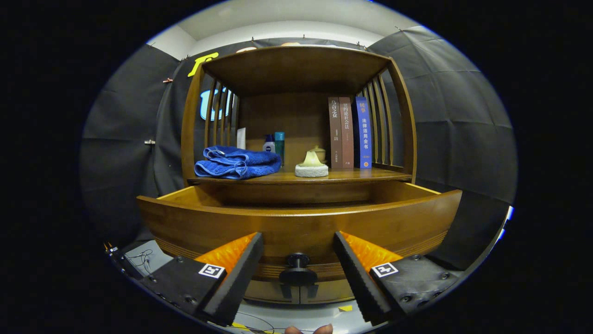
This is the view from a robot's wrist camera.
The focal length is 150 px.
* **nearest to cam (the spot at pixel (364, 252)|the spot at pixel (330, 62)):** the spot at pixel (364, 252)
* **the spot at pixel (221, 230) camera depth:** 5.6 inches
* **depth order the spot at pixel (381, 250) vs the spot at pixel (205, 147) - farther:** the spot at pixel (205, 147)
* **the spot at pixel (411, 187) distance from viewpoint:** 9.8 inches
